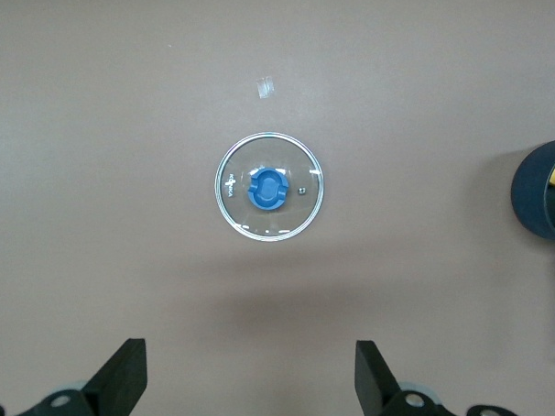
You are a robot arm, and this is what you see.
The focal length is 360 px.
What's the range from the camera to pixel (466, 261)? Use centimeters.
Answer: Approximately 57.5 cm
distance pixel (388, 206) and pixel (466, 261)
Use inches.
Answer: Approximately 6.2 in
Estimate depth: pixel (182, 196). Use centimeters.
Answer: Approximately 57.5 cm
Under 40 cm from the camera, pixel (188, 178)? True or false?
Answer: False
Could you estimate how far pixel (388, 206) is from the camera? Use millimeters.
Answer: Approximately 569 mm
